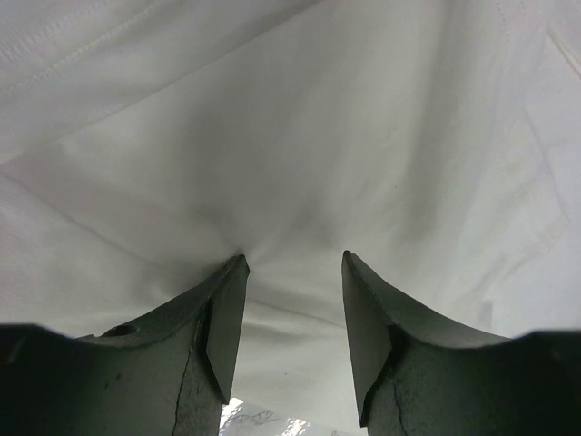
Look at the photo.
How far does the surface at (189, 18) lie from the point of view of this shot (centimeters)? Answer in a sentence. Seen from the camera, the surface at (189, 18) lies at a depth of 11.2 cm.
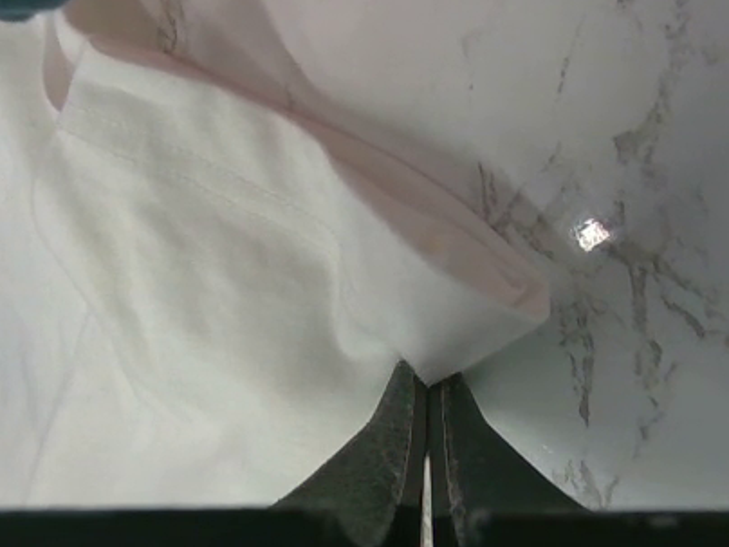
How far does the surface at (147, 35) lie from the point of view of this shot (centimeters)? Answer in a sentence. Seen from the camera, the surface at (147, 35) lies at a depth of 17.4 cm.
